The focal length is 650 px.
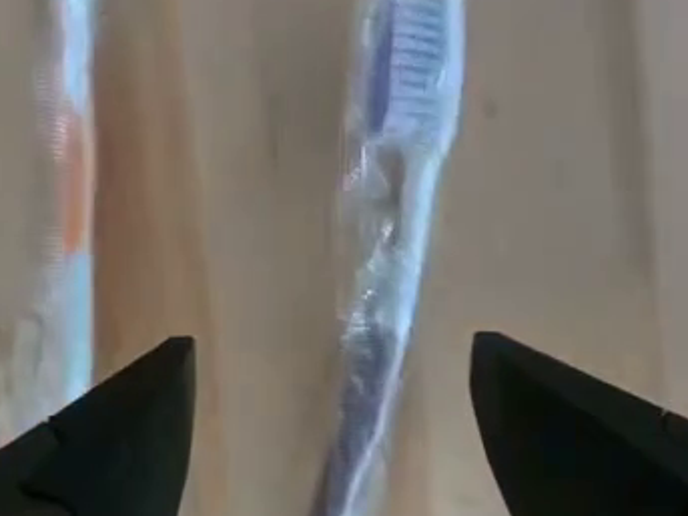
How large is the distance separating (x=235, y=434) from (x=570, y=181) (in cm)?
8.7

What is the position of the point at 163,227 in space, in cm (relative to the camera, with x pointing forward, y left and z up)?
(14.0, 4.0, 0.7)

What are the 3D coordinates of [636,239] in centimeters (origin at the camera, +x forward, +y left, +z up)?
(13.3, -5.7, 0.4)

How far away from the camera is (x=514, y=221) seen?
134 millimetres

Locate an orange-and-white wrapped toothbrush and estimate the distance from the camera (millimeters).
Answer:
[65,141], 140 millimeters

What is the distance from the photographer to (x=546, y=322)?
0.135m

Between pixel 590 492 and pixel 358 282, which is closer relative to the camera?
pixel 590 492

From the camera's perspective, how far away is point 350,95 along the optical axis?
134mm

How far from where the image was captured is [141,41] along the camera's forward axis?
137mm

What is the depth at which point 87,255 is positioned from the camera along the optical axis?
0.464 feet

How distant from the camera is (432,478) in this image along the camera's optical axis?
138 mm

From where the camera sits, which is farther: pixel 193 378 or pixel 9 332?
pixel 9 332

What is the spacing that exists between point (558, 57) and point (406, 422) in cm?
7.9

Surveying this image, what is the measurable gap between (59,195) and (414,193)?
0.078 m

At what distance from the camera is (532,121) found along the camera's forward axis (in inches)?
5.23

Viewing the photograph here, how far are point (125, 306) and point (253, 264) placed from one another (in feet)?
0.101

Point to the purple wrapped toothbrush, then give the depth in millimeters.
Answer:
[378,245], 135 millimeters

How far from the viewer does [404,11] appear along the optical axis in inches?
5.20
